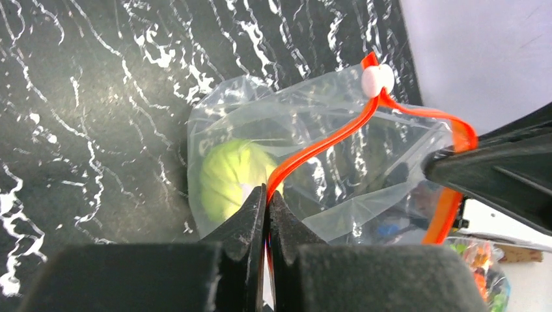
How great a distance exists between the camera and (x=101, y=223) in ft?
0.920

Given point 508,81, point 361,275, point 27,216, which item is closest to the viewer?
point 361,275

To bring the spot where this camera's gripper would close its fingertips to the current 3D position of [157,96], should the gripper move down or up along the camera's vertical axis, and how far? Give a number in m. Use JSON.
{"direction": "up", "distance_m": 0.087}

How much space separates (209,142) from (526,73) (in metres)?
0.607

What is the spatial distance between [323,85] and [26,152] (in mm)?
385

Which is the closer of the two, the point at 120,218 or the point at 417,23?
the point at 120,218

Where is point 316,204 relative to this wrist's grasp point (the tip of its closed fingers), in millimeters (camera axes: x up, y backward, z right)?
(-54, -301, 74)

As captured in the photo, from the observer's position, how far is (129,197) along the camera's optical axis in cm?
29.5

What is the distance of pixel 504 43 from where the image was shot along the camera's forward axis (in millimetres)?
530

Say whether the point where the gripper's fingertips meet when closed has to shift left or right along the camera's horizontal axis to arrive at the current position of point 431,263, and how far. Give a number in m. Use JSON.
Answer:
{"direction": "right", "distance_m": 0.021}

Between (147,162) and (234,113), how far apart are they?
12.0 centimetres

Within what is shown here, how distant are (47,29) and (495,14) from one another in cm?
69.3

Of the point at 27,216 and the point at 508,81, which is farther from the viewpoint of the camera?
the point at 508,81

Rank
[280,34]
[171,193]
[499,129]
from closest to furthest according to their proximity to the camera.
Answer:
1. [499,129]
2. [171,193]
3. [280,34]

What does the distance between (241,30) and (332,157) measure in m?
0.245

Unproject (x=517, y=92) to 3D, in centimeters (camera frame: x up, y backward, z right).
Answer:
(13.1, -55.0, 48.8)

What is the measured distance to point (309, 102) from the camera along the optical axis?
0.439 metres

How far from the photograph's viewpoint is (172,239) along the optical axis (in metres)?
0.323

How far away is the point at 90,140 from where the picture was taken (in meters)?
0.272

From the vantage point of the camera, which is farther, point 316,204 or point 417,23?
point 417,23

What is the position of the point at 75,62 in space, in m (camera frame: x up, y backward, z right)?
(0.091, -0.263, -0.185)

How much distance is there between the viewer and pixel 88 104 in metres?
0.270

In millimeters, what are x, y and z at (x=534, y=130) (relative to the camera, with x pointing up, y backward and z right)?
(16, -163, 154)

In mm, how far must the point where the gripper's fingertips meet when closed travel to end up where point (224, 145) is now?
195

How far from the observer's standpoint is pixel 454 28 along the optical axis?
57.5 cm

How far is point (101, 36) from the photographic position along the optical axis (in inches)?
10.81

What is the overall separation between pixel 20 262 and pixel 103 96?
16.6cm
